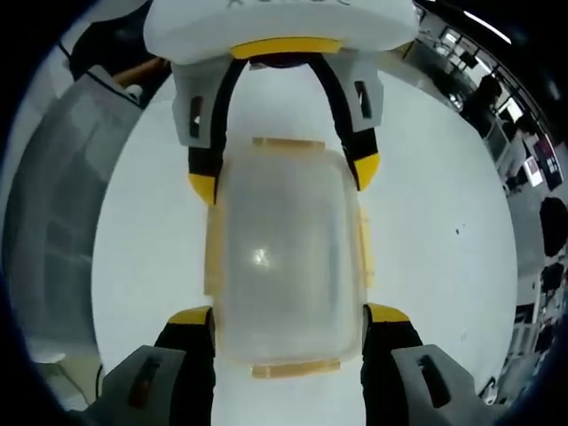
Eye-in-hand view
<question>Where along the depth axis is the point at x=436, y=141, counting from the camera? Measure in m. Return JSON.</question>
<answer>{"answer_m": 0.312}</answer>
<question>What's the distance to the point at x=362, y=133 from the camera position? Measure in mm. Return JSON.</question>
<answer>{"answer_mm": 103}</answer>
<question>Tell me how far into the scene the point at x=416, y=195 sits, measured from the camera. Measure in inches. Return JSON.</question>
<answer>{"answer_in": 9.6}</answer>
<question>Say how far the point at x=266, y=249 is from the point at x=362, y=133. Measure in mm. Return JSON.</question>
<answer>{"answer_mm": 113}</answer>
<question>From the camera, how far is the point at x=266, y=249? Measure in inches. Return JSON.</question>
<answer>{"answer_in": 6.0}</answer>
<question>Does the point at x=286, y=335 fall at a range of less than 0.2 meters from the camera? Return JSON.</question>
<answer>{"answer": true}</answer>
